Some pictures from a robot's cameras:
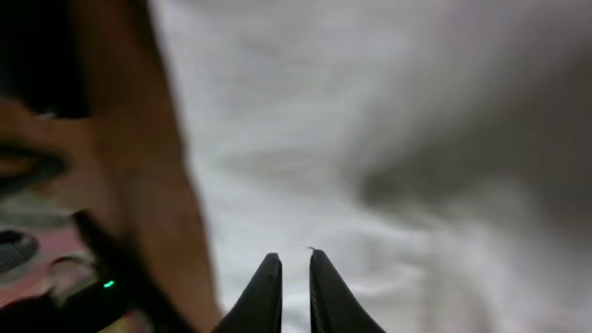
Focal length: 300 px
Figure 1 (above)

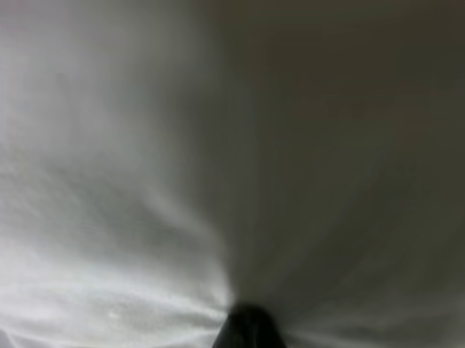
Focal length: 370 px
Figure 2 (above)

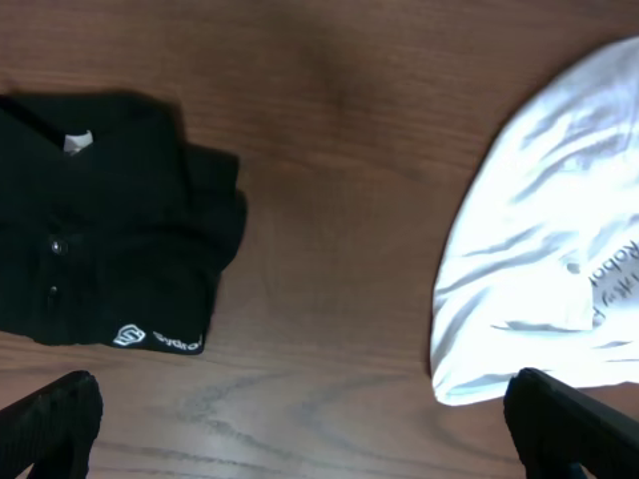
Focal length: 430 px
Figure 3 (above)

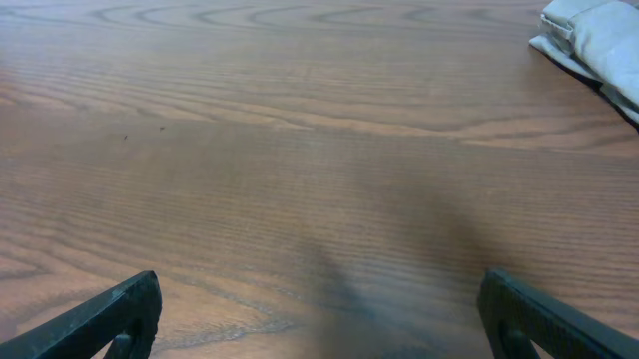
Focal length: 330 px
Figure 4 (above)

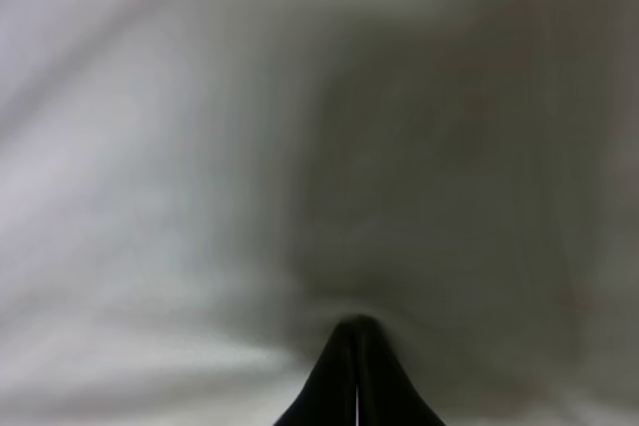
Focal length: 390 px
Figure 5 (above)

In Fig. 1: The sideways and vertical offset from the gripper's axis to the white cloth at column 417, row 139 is 2 in right and 1 in up.
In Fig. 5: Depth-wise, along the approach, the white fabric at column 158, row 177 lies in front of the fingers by 1 in.
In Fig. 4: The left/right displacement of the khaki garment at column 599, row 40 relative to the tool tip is 11 in right.
